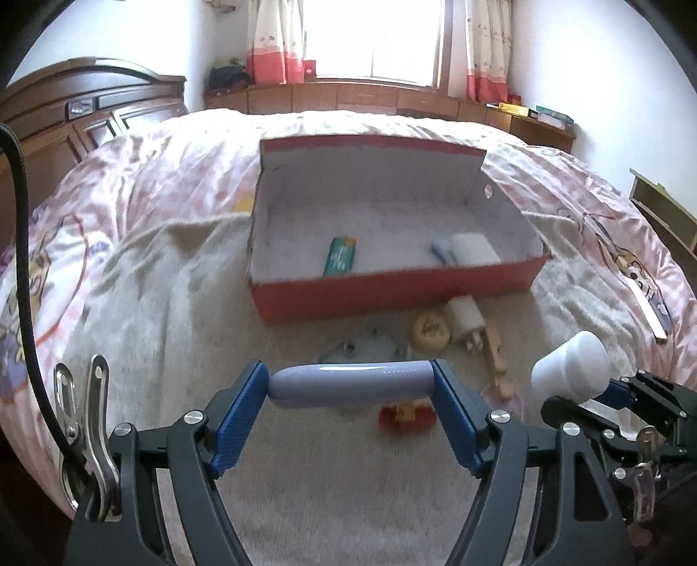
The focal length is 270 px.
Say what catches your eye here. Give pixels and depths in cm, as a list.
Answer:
- small red toy [405,418]: 15.1 cm
- white plug [466,320]: 19.0 cm
- white block [472,249]: 22.6 cm
- pale lilac tube [348,385]: 9.9 cm
- beige blanket [174,348]: 17.8 cm
- red cardboard box [392,296]: 20.2 cm

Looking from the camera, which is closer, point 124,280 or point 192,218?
point 124,280

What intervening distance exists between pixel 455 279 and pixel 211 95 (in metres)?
2.527

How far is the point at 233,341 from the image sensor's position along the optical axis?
19.3cm

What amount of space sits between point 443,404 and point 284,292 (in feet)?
0.409

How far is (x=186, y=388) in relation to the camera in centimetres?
16.1

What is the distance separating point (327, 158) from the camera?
267 millimetres

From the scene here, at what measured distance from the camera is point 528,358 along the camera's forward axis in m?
0.195

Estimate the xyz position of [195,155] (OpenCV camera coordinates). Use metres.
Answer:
(-0.341, -0.306, 0.468)

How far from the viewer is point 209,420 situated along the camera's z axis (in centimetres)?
7.1

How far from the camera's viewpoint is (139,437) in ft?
0.195

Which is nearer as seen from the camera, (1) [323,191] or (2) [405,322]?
(2) [405,322]

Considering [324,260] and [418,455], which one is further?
[324,260]

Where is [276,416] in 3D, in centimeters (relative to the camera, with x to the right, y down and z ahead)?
(-4.8, 8.3, 16.0)

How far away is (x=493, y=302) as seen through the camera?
23.3 centimetres

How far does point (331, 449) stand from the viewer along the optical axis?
0.490 feet

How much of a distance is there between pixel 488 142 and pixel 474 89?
2388mm

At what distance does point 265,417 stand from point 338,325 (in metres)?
0.090
